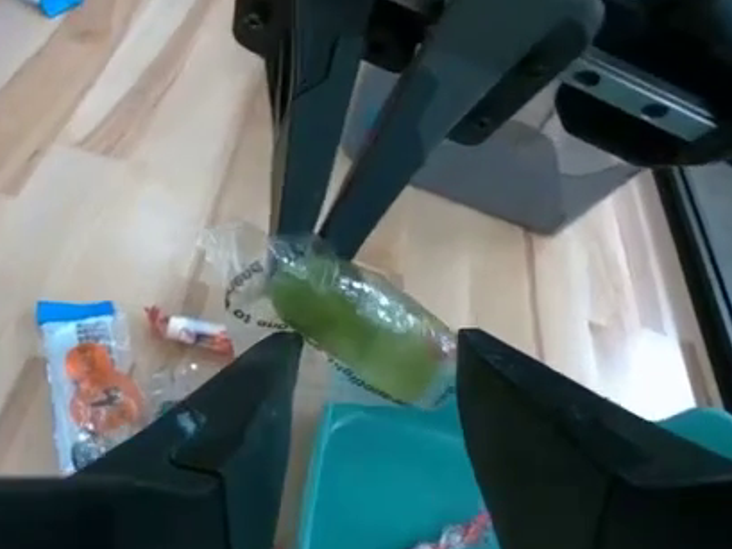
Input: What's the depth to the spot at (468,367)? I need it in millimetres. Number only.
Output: 100
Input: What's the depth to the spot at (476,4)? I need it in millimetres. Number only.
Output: 114
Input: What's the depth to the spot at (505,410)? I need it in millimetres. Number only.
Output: 85
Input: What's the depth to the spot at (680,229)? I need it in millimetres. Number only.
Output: 480
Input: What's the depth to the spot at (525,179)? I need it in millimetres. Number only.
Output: 390
